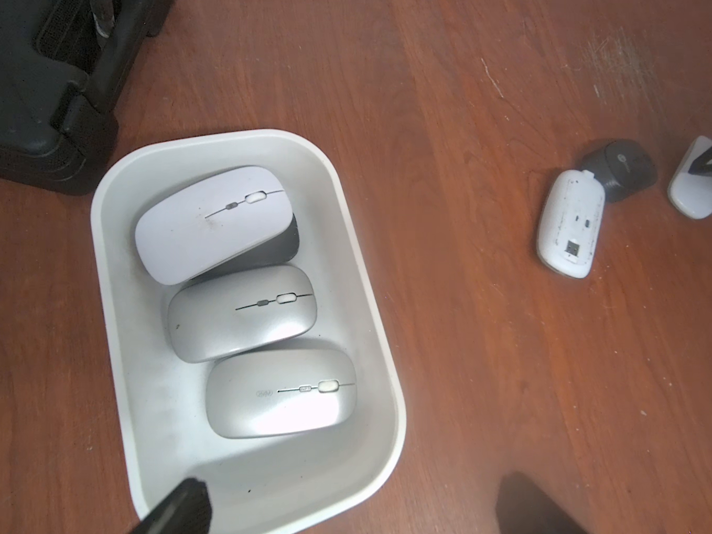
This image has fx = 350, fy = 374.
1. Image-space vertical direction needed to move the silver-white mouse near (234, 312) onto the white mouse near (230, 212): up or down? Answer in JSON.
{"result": "up"}
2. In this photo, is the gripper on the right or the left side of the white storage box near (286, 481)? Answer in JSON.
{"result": "right"}
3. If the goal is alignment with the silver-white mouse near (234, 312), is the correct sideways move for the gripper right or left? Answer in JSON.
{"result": "left"}
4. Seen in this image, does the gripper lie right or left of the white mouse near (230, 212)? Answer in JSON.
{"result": "right"}
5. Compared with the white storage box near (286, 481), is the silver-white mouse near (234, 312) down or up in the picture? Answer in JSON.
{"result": "up"}
